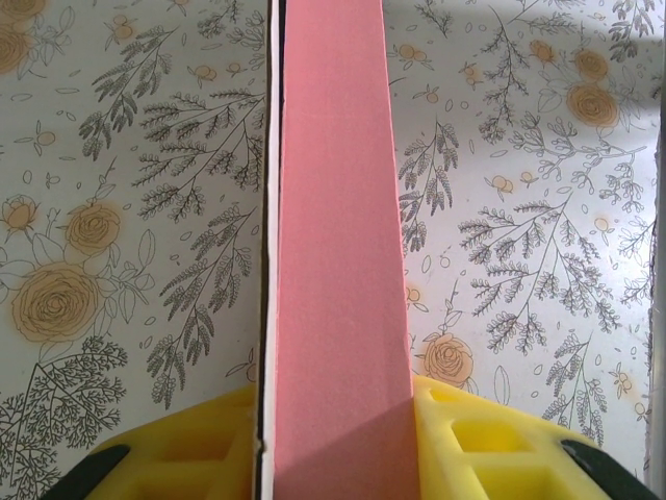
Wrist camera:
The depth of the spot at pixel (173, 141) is 238 mm.
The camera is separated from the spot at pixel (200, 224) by 222 mm.
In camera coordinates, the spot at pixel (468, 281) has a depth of 229 mm.
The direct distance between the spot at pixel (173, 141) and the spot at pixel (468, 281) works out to 190 mm.
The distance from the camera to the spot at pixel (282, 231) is 85 mm.
